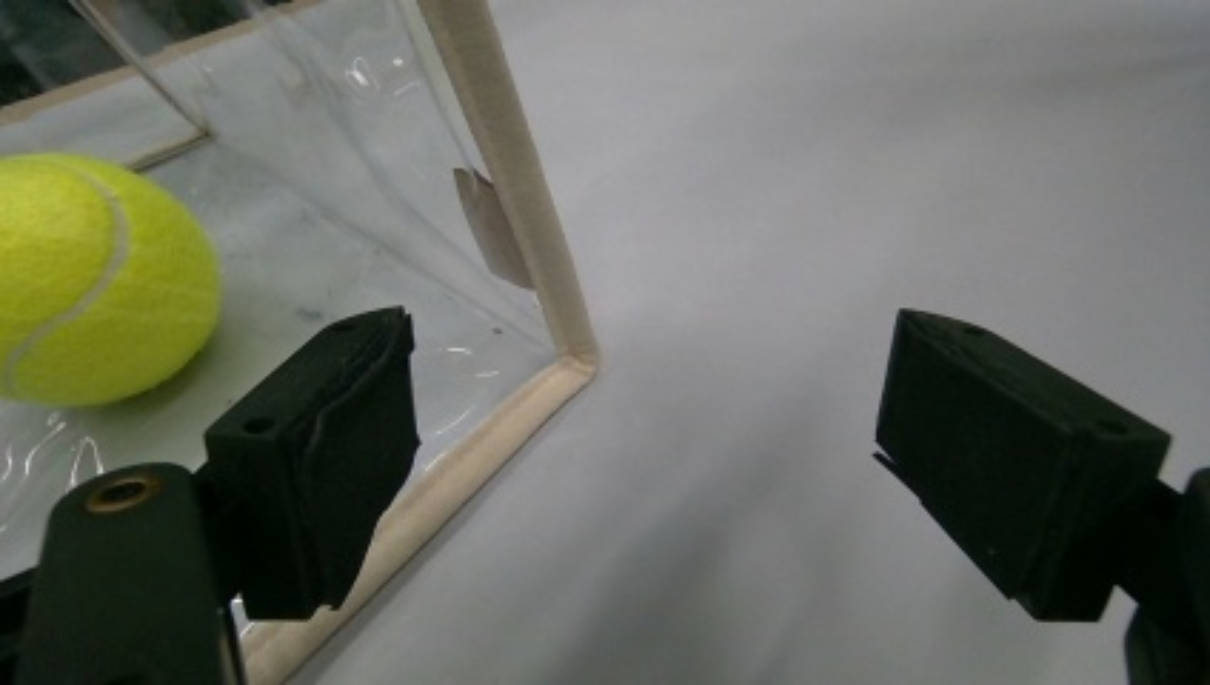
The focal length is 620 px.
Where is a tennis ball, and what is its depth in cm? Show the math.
Pixel: (107, 252)
Opposite edges: (109, 164), (109, 401)
Apparent span = 401 - 164 = 237 px
True span ≈ 6.2 cm
Distance = focal length · true span / apparent span = 620 · 6.2 / 237 = 16.2 cm
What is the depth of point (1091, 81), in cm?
25.7
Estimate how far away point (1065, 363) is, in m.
0.161
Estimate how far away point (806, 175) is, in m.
0.228
